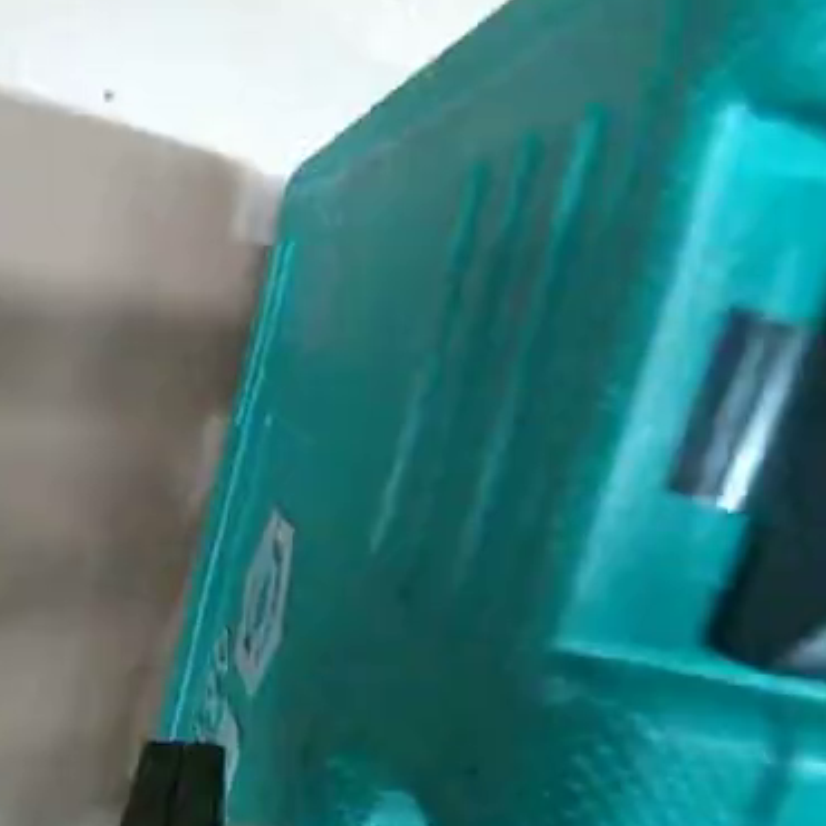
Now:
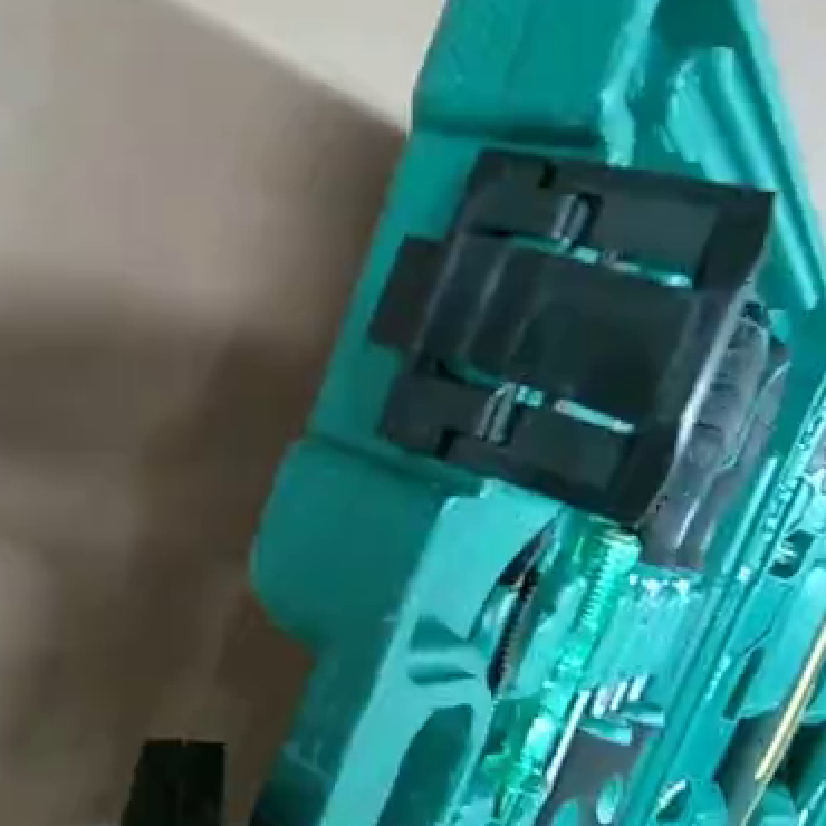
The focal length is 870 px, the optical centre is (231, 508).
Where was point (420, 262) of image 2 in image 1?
moved
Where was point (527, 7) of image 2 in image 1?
out of view
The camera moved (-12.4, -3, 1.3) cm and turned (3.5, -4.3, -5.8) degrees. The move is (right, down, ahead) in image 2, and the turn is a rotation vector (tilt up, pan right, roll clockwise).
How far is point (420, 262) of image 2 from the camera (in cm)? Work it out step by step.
Match in image 1: it moved, so can't triangulate
Estimated depth ≈ 13.3 cm
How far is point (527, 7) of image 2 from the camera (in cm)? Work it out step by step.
Match in image 1: out of view, so can't triangulate
Estimated depth ≈ 13.1 cm
